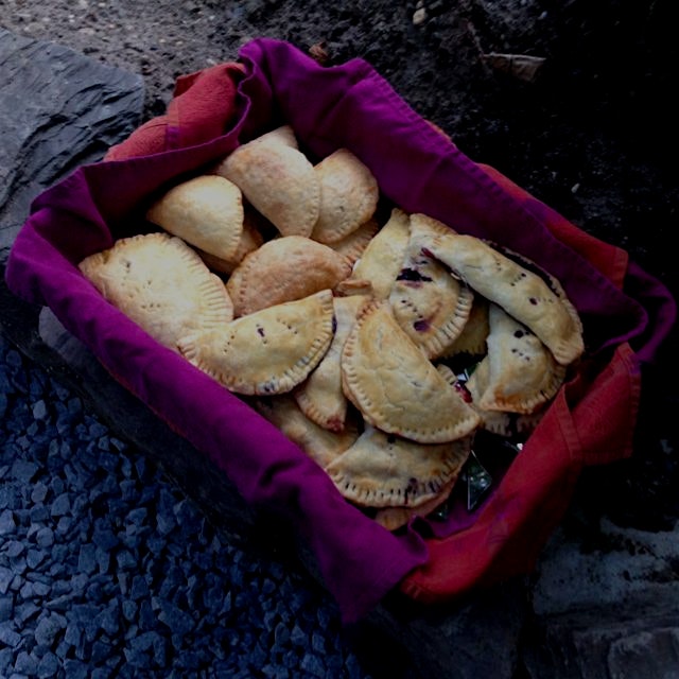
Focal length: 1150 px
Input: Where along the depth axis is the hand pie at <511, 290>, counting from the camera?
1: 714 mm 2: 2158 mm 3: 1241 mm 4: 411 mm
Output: 1
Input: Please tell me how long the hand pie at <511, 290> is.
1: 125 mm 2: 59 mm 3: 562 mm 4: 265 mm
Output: 1
